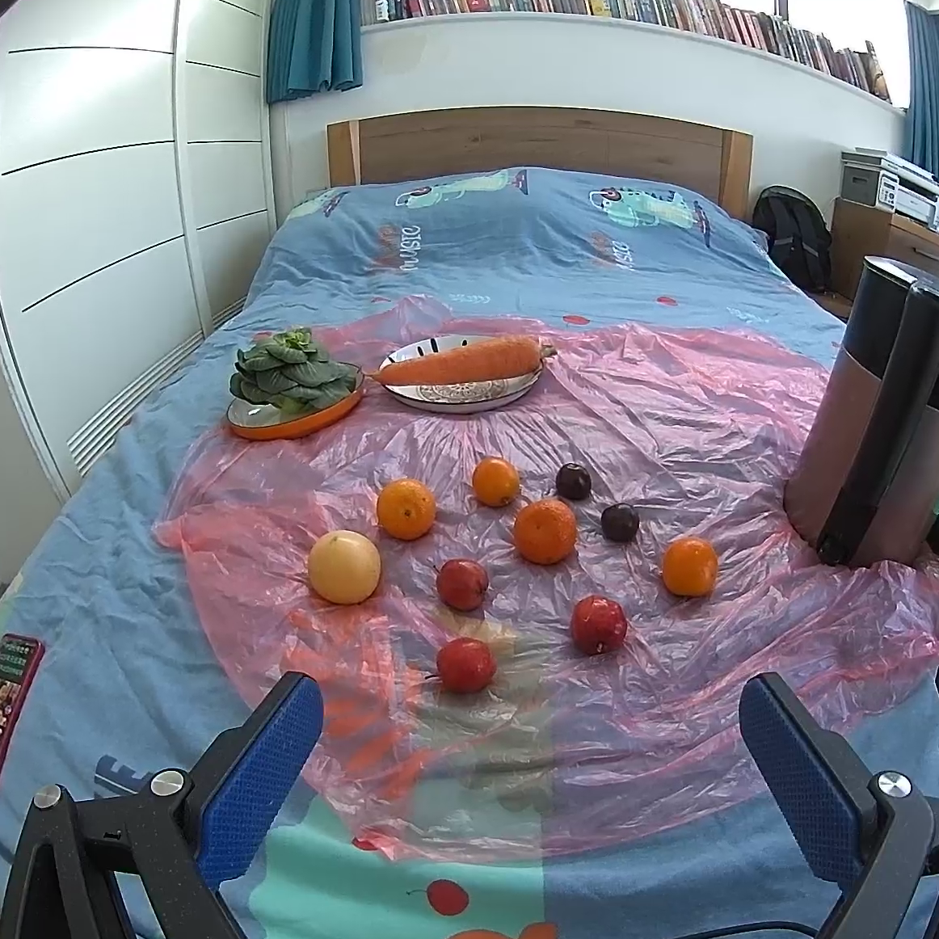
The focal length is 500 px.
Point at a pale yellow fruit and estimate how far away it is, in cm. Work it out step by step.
Position in the image: (342, 558)
Endpoints: (344, 530), (344, 604)
Apparent size = 604 - 530 = 74 px
True size: about 4.9 cm
Distance = focal length * true size / apparent size = 500 * 4.9 / 74 = 33.1 cm
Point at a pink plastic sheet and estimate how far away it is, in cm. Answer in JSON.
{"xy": [574, 751], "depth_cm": 23.9}
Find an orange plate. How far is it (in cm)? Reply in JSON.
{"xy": [283, 431], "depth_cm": 46.0}
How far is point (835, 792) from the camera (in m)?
0.063
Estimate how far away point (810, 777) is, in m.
0.071
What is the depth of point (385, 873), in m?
0.185
